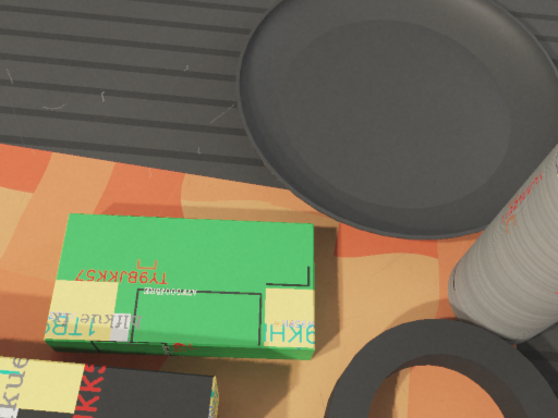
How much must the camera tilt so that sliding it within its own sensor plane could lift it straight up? 63°.
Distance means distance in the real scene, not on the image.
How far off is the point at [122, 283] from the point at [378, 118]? 0.182 m.
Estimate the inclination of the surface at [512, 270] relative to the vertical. 0°.
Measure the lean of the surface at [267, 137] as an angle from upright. 60°.
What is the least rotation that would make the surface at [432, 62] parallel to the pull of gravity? 90°.
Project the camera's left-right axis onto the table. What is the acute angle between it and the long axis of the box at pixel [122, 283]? 1°.
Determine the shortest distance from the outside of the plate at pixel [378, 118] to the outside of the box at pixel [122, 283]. 0.008 m.
